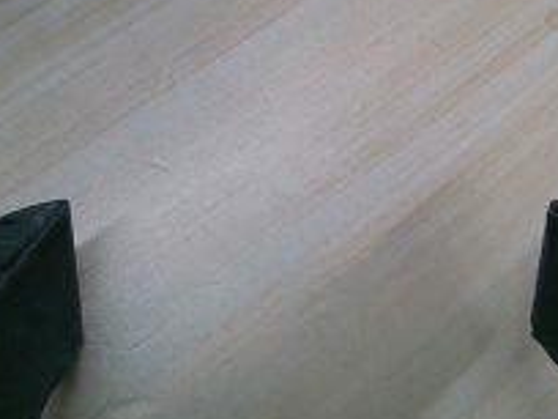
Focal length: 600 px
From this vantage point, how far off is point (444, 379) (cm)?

11.1

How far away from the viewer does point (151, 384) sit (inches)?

4.0

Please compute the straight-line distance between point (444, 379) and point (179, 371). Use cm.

4.9

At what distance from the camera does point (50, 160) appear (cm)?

11.2

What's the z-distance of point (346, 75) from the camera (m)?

0.129

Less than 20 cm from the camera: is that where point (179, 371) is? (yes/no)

yes

